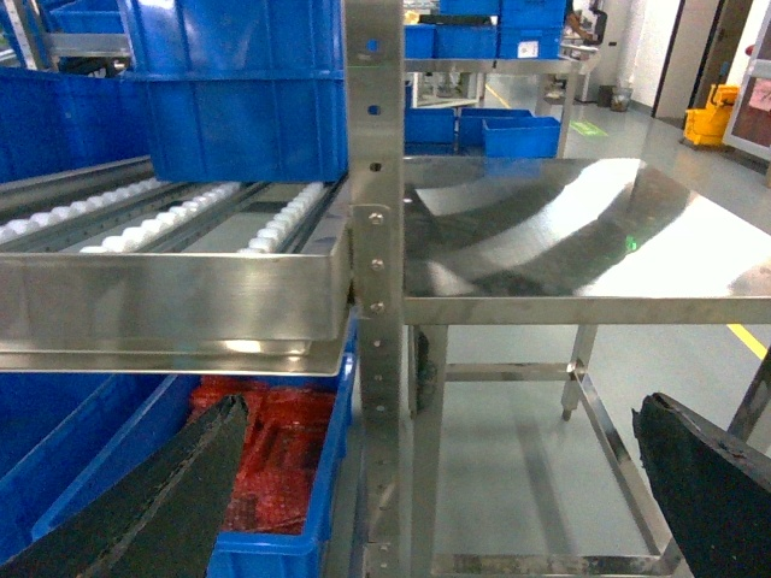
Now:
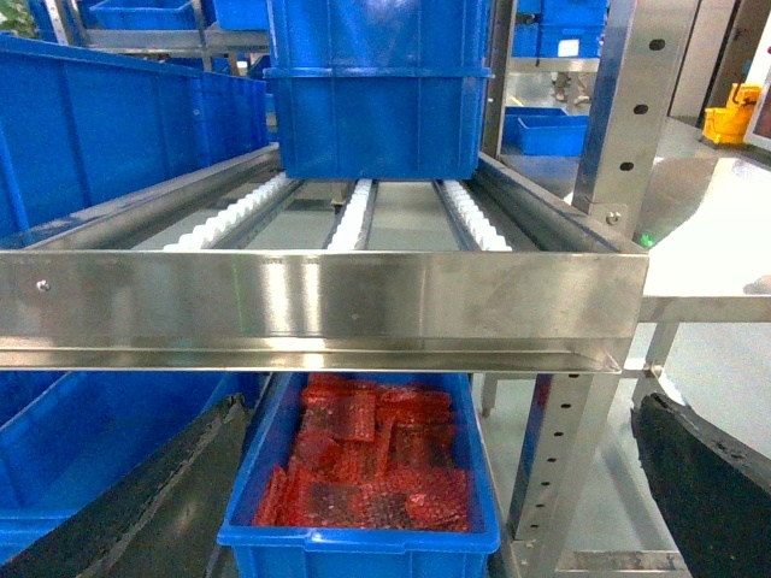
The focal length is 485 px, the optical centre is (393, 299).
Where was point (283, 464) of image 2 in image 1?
hidden
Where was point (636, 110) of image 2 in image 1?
[375, 111]
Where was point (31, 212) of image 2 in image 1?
out of view
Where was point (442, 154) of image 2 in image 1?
[304, 157]
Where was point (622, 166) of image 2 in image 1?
[372, 167]
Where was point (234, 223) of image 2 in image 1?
[43, 226]
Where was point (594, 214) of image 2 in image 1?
[354, 216]
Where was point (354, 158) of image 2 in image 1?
[219, 161]
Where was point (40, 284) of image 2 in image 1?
out of view
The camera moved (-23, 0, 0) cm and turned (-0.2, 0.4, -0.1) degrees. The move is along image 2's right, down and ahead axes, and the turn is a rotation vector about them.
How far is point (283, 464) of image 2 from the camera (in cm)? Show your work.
In image 1: hidden, so can't triangulate
Estimated depth: about 83.4 cm
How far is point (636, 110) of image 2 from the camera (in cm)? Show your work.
In image 1: (375, 111)
Lens distortion: small
With the camera's turn undone = (375, 111) rotated by (0.2, -0.4, 0.1) degrees = (372, 109)
Disparity in x = 372 - 636 = -264 px
Pixels from centre = 372 - 393 = -21 px
Depth = (focal length * move right - pixels from centre * move ahead) / disparity = (485 * (-23) - (-21) * 0) / (-264) = (-11155 - 0) / (-264) = -11155 / (-264) = 42.3 cm
